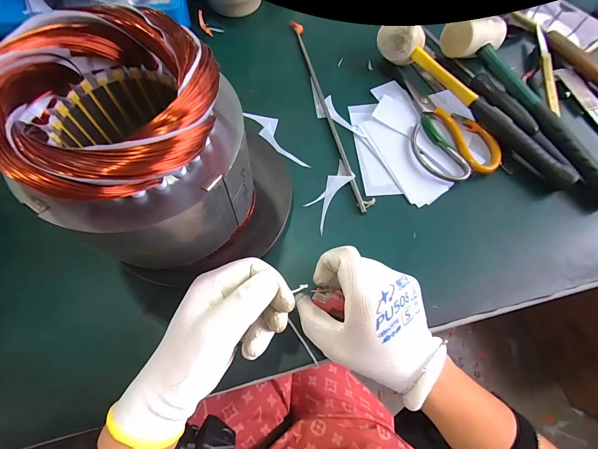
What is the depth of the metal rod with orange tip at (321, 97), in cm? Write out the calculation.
Edges: (291, 21), (367, 207)
Real span ≈ 25.6 cm
Span in the image = √((367 - 291)² + (207 - 21)²) = 201 px
Focal length ≈ 300 px
Distance = focal length × real span / span in the image = 300 × 25.6 / 201 = 38.2 cm
